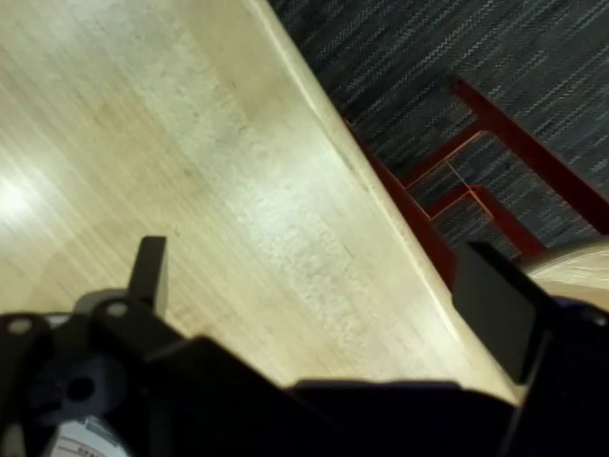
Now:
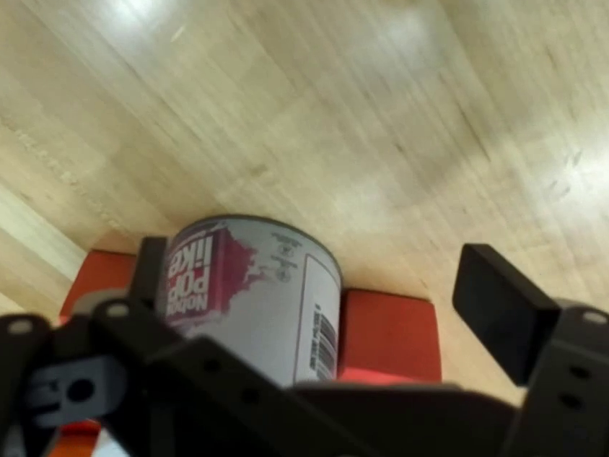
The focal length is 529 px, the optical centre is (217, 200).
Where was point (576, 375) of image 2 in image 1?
on the gripper
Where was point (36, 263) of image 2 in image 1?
out of view
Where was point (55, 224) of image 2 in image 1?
out of view
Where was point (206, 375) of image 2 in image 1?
on the gripper
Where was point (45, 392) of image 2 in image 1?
on the gripper
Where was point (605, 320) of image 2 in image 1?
on the gripper
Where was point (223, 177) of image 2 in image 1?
out of view
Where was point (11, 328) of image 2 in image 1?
on the gripper
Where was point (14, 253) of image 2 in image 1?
out of view
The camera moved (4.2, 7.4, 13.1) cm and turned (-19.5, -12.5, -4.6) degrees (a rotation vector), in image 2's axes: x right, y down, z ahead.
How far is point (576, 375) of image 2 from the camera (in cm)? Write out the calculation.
Match in image 1: it moves with the camera, so can't triangulate
Depth by eye ≈ 9.1 cm
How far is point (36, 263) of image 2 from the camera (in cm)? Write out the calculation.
Match in image 1: out of view, so can't triangulate
Depth by eye ≈ 27.9 cm
